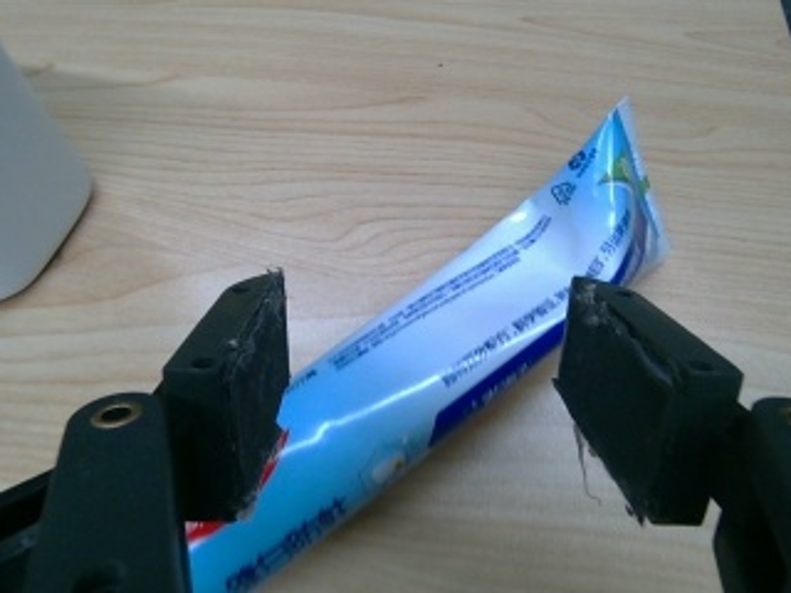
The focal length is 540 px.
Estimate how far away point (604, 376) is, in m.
0.088
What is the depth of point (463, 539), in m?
0.149
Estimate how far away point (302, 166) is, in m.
0.218
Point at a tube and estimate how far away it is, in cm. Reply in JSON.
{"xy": [478, 347], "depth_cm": 14.0}
